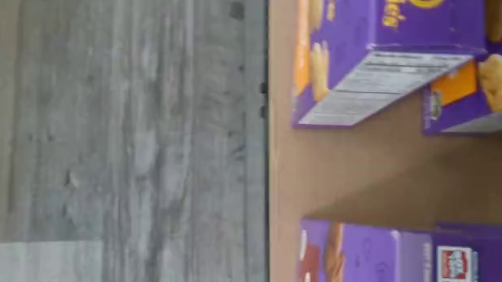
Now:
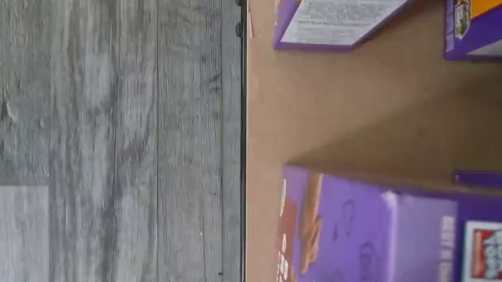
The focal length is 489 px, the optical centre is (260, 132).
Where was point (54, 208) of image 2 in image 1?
[106, 259]
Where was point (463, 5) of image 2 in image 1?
[435, 96]
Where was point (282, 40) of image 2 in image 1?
[299, 122]
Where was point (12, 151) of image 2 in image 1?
[73, 211]
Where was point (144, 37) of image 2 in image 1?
[183, 116]
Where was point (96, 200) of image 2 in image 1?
[141, 253]
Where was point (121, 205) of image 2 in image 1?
[162, 256]
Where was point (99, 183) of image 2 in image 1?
[145, 238]
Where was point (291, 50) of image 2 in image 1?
[304, 129]
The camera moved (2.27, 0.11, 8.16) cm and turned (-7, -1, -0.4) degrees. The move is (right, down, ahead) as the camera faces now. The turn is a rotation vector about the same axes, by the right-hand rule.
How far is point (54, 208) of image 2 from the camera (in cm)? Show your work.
Same point in image 1: (106, 259)
Lens distortion: small
With the camera's turn undone = (106, 259) rotated by (7, 1, 0.4) degrees = (118, 195)
Parallax in x = 118 - 54 = 64 px
Pixels from centre = 118 - 260 = -142 px
Depth = (focal length × move right - pixels from centre × move ahead) / parallax = (489 × 2.27 - (-142) × 8.16) / 64 = (1110.03 - (-1158.72)) / 64 = 2268.75 / 64 = 35.4 cm
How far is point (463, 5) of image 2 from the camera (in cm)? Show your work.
Same point in image 1: (435, 96)
Lens distortion: small
With the camera's turn undone = (435, 96) rotated by (7, 1, 0.4) degrees = (448, 36)
Parallax in y = 36 - 5 = 31 px
Pixels from centre = 36 - 132 = -96 px
Depth = (focal length × move down - pixels from centre × move ahead) / parallax = (489 × 0.11 - (-96) × 8.16) / 31 = (53.79 - (-783.36)) / 31 = 837.15 / 31 = 27.0 cm
